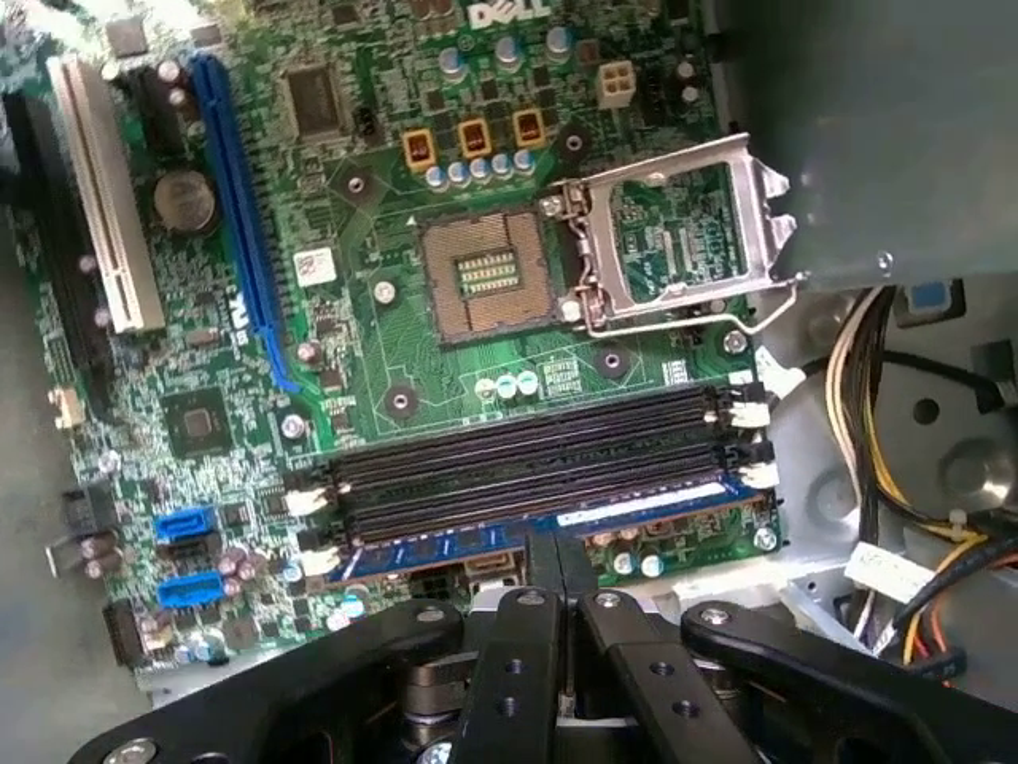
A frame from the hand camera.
If y counts upward from the bottom of the image, does max(y of the empty square processor socket, y of the ram) equal the y of the empty square processor socket?
Answer: yes
If the empty square processor socket and the ram swapped places, which one would move leftward in the picture, the empty square processor socket or the ram?
Answer: the ram
In image coordinates where y increases downward, which object has the smaller y value: the ram or the empty square processor socket?
Answer: the empty square processor socket
Which way should a wrist camera swing, right or left, to re-center its view from the empty square processor socket to the ram?
Answer: right
